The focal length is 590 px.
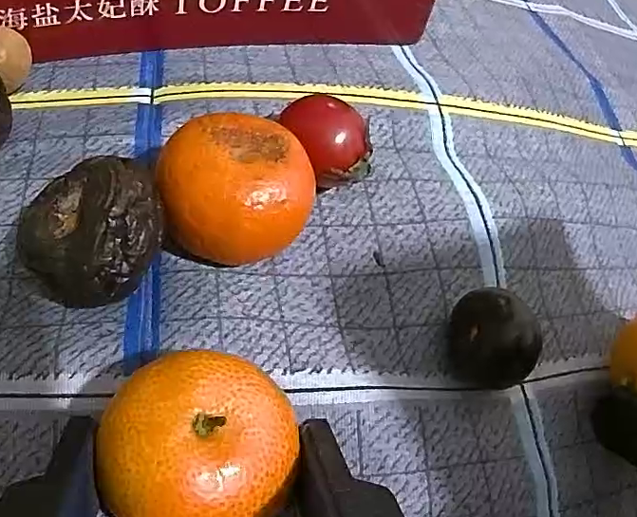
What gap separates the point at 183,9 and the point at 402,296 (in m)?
0.125

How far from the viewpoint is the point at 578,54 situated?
285 mm

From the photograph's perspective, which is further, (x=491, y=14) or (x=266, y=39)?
(x=491, y=14)

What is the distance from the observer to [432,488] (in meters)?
0.135

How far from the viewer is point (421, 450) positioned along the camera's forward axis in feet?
0.461

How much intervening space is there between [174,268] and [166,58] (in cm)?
9.3

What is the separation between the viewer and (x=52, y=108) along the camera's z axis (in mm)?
176

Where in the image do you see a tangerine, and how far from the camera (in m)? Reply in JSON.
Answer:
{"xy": [197, 452], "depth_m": 0.096}

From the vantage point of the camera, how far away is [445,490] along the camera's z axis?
136 mm

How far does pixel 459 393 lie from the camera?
0.152 metres

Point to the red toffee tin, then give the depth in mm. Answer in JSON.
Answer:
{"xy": [140, 4], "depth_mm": 185}

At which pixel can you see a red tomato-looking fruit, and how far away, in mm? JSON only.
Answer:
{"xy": [326, 138], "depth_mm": 163}

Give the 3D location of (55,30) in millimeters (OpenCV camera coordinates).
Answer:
(-89, -82, 180)

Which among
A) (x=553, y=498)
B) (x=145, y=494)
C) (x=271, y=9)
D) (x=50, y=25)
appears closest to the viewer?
(x=145, y=494)

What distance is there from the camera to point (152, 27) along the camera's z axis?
0.195m

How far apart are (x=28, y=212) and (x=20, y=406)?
4.8cm

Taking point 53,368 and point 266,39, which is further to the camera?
point 266,39

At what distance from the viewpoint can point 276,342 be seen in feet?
0.483

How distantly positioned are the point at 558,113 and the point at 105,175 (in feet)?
0.654

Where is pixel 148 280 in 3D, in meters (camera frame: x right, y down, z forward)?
(-0.044, 0.006, 0.148)
